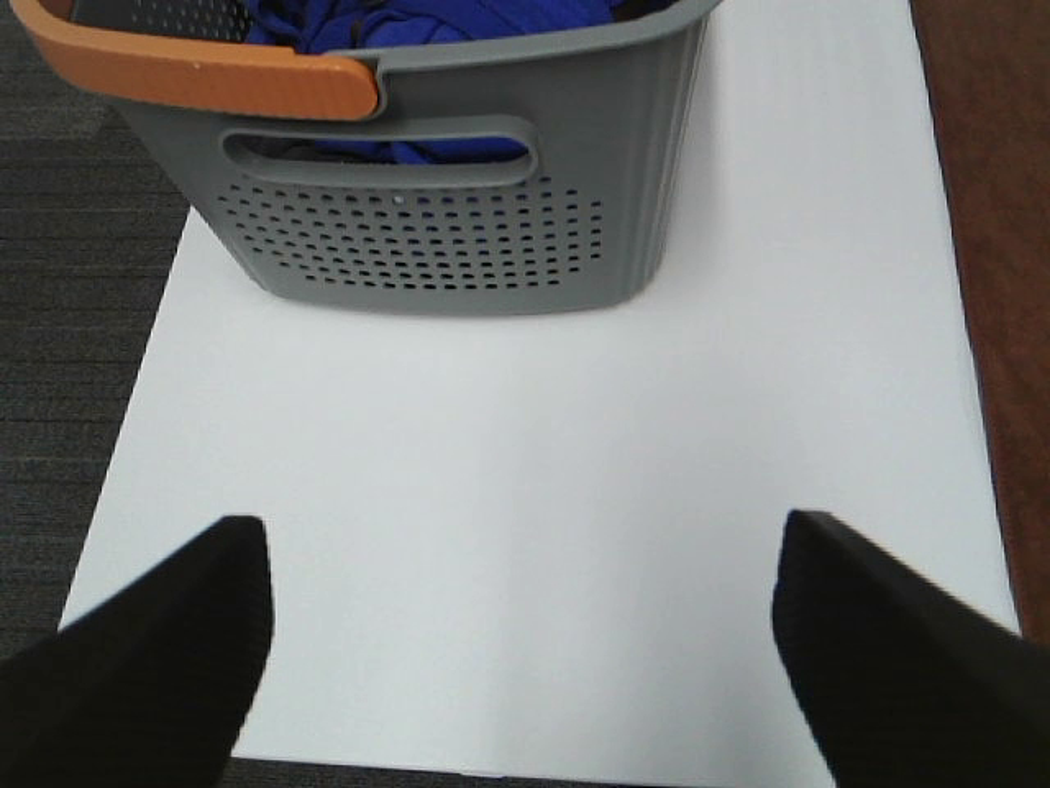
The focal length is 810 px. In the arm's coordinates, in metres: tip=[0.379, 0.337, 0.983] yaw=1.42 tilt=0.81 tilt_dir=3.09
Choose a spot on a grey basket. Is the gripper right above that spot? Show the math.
Grey basket: at (445, 230)
Going straight down, the gripper lands at: (570, 684)
Gap right in the image: about -0.048 m
Gap up in the image: about 0.178 m
Image right, in the arm's axes = (cos(yaw), sin(yaw)) = (cos(1.42), sin(1.42)) = (0.150, 0.989)
Image up, in the arm's axes = (-sin(yaw), cos(yaw)) = (-0.989, 0.150)
Move = gap right * image right + gap up * image up = -0.048 * (0.150, 0.989) + 0.178 * (-0.989, 0.150) = (-0.183, -0.021) m
New position = tip + move = (0.379, 0.337) + (-0.183, -0.021) = (0.196, 0.316) m
Distance to move = sqrt((-0.183)^2 + (-0.021)^2) = 0.184 m
Lined up (within 0.02 m)? 0.184 >= 0.02, so no
